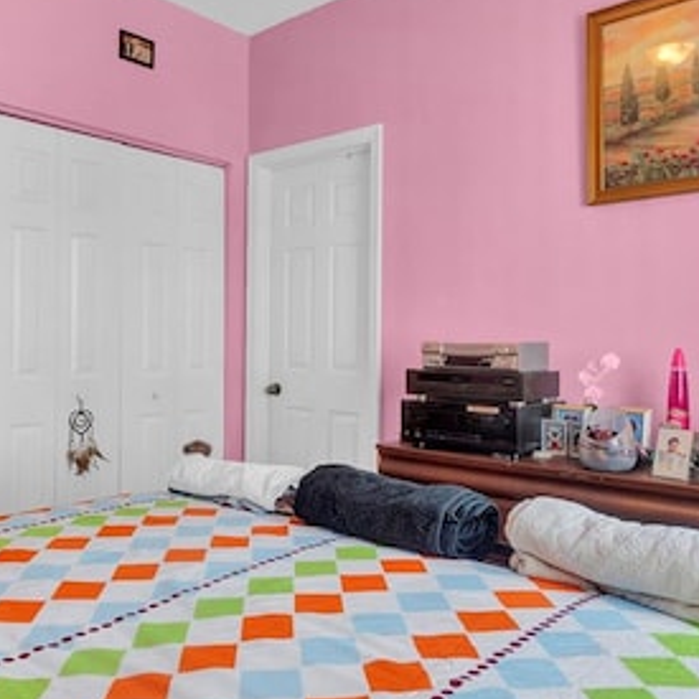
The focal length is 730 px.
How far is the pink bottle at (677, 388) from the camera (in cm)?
211.7
